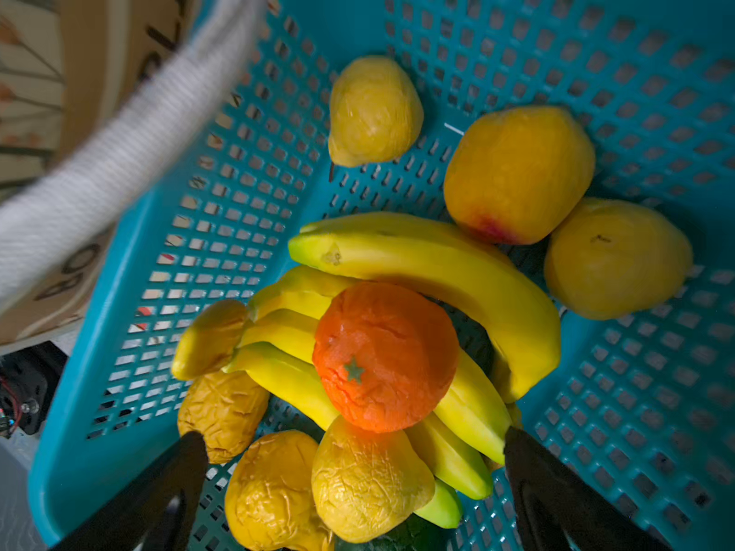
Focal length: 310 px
> which of pixel 164,302 and pixel 7,84 does the camera see from farther away
A: pixel 7,84 B: pixel 164,302
B
> I'd like to know how much farther pixel 57,410 is than the orange at pixel 384,355 from where the camera is.
A: 2 cm B: 4 cm
B
> I want to know how far pixel 242,487 is from the camera.
A: 13 cm B: 28 cm C: 42 cm D: 19 cm
D
> Is pixel 171,385 nearer the camera than pixel 445,378, or is it the reverse?
A: pixel 445,378 B: pixel 171,385
A
> depth of pixel 335,204
A: 23 cm B: 12 cm
A
> How far do you reckon the orange at pixel 384,355 is from pixel 335,204?
A: 22 cm B: 13 cm
B
> How far off is pixel 57,410 from pixel 164,302?
A: 16 cm B: 8 cm
B
